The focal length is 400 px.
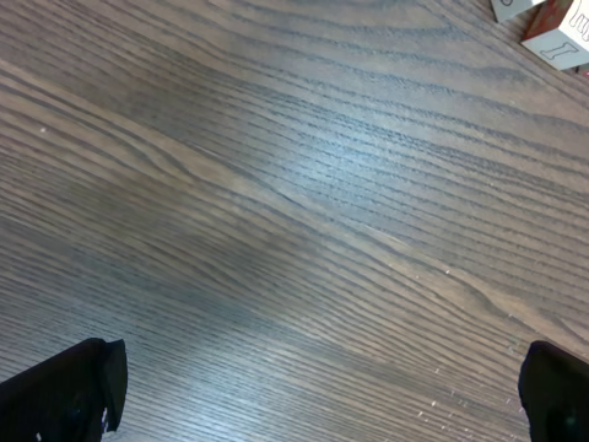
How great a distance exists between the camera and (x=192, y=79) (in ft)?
0.67

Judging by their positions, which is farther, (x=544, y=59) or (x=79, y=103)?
(x=544, y=59)

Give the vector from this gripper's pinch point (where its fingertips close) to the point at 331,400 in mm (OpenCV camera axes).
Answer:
(21, 76, 148)

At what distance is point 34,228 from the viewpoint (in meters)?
0.20

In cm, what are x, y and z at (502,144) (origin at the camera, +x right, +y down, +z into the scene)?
(12.4, -4.6, 23.2)

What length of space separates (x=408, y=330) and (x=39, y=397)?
0.688 ft

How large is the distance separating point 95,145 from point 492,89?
0.720 ft

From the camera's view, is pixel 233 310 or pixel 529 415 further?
pixel 233 310

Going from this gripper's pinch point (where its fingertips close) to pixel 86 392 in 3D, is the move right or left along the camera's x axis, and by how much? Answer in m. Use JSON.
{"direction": "left", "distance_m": 0.046}

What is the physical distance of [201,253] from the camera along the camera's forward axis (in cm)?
21.8

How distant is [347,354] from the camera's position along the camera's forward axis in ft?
0.79

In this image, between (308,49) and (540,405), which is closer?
(540,405)

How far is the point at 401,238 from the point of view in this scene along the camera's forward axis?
0.764 feet

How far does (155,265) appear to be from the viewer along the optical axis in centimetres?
21.6

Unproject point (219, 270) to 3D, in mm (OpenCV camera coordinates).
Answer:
(-41, 27, 221)

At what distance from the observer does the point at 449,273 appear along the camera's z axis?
24.1 centimetres

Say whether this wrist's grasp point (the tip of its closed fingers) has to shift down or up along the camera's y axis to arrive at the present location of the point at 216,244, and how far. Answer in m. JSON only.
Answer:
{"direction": "up", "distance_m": 0.021}

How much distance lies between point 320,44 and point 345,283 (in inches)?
5.19

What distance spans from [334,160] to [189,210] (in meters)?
0.08

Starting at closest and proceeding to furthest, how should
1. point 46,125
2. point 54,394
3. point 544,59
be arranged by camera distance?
1. point 54,394
2. point 46,125
3. point 544,59

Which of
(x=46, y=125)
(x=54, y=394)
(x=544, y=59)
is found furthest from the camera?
(x=544, y=59)

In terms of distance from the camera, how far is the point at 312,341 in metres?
0.23

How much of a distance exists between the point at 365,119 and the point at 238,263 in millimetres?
105

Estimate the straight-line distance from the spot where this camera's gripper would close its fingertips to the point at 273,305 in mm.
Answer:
135

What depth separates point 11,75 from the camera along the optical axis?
0.19m

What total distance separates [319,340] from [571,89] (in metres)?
0.21

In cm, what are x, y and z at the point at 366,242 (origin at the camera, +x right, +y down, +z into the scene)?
(4.2, 1.2, 23.0)
